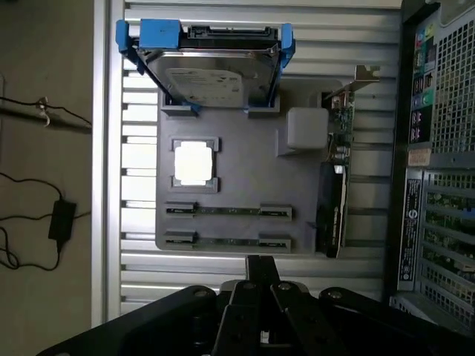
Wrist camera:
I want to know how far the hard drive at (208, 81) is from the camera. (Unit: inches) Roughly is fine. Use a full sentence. From where the picture was taken, the hard drive at (208, 81) is about 10 in away.
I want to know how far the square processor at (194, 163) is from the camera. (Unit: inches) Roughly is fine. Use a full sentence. From where the picture was taken, the square processor at (194, 163) is about 13 in away.
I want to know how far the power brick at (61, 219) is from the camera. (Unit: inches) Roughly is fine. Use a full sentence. From where the picture was taken, the power brick at (61, 219) is about 49 in away.
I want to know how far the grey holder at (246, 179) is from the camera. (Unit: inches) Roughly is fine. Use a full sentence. From where the picture was taken, the grey holder at (246, 179) is about 14 in away.
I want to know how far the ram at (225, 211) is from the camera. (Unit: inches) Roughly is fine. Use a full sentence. From where the picture was taken, the ram at (225, 211) is about 14 in away.
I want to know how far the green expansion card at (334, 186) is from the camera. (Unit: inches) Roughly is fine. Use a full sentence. From where the picture was taken, the green expansion card at (334, 186) is about 11 in away.
